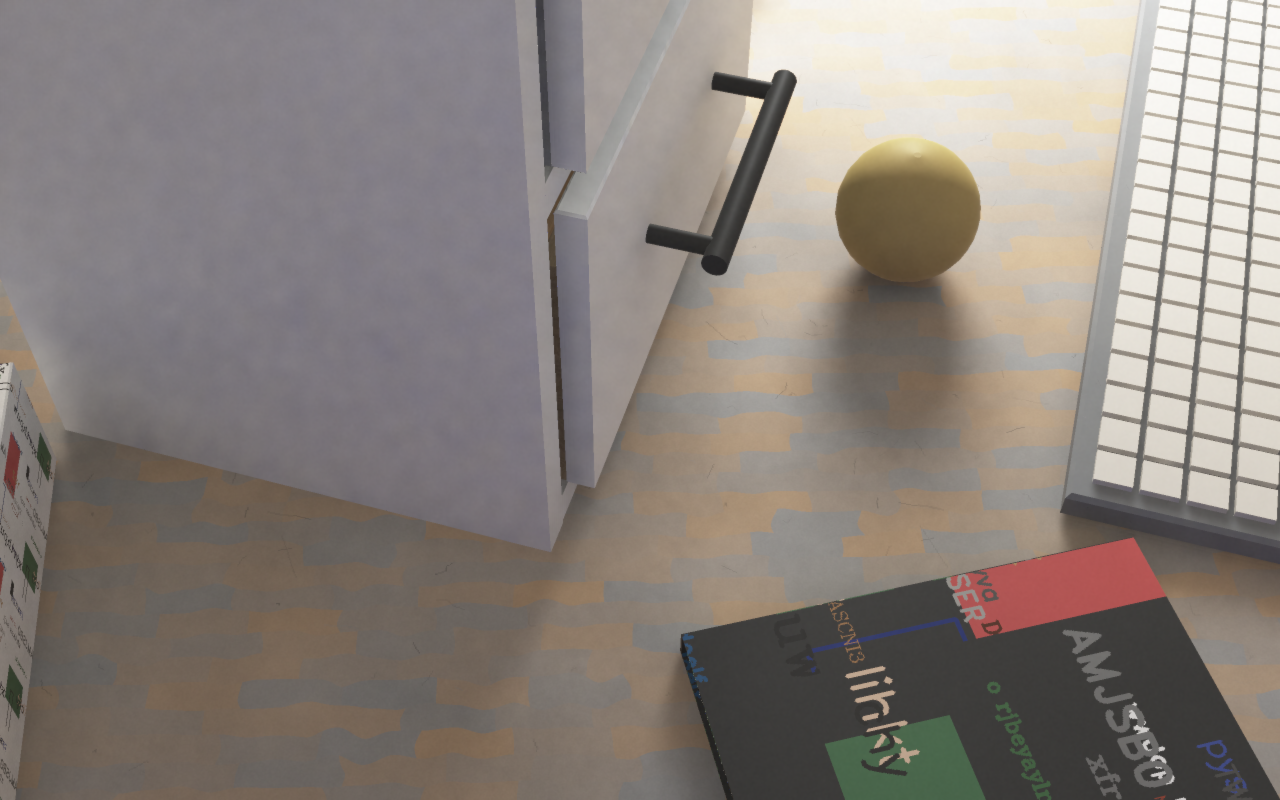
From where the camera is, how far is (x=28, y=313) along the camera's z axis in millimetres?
620

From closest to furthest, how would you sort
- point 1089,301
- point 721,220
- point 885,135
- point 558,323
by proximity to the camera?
point 558,323 < point 721,220 < point 1089,301 < point 885,135

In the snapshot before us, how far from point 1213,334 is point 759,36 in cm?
30.6

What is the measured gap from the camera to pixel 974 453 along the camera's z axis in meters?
0.673

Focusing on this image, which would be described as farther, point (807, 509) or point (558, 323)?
point (807, 509)

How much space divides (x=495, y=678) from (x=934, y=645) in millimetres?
168

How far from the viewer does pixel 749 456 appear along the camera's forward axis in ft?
2.202

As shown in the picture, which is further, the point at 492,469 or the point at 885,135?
the point at 885,135

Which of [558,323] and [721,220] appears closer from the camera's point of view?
[558,323]

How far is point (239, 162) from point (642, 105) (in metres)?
0.145

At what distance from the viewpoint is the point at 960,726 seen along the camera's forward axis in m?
0.573

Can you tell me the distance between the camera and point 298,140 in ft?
1.647

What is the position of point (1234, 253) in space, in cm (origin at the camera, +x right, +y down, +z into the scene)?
(27.8, -6.8, 73.0)

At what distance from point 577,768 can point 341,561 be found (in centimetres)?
13.4

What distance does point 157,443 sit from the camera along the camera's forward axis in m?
0.665

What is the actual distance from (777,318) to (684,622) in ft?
0.563

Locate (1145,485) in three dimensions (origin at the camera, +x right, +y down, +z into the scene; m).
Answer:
(0.207, 0.035, 0.641)

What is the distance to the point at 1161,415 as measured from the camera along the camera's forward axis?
0.665m

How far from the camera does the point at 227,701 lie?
0.593 meters

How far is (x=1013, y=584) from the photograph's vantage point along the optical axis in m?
0.614

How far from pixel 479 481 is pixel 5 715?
0.192m

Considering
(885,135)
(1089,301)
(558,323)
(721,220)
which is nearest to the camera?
(558,323)

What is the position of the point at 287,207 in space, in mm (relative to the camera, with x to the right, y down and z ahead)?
(-119, -65, 528)
